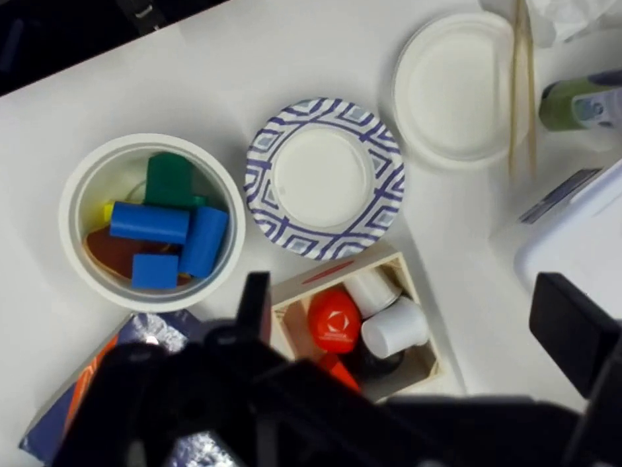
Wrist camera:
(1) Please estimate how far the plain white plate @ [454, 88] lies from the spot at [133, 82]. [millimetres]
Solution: 310 millimetres
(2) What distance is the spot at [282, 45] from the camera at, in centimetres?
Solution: 46.1 centimetres
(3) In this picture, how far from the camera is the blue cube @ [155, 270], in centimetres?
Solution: 41.9 centimetres
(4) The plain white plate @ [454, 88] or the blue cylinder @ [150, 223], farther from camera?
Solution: The plain white plate
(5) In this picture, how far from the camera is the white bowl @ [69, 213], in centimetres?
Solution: 40.4 centimetres
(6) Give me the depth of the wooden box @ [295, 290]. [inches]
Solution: 18.1 inches
